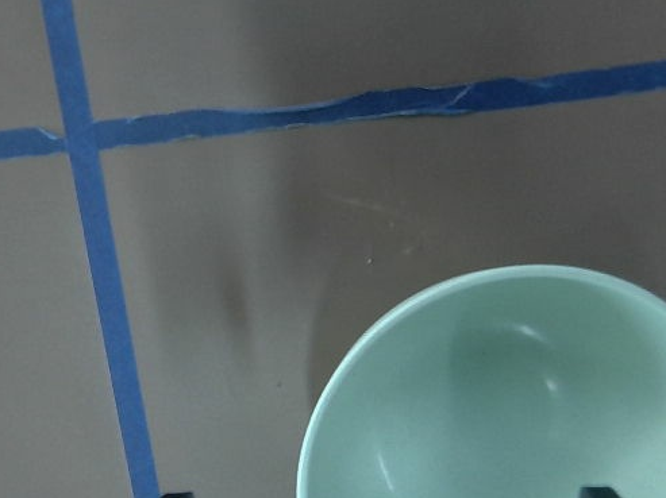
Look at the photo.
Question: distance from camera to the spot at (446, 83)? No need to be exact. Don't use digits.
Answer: Twenty-two centimetres

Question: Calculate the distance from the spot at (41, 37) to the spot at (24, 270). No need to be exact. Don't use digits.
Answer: Eight centimetres

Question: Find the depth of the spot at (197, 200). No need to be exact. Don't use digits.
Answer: Twenty-two centimetres

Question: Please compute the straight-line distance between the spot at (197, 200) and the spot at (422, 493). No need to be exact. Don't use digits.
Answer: Thirteen centimetres

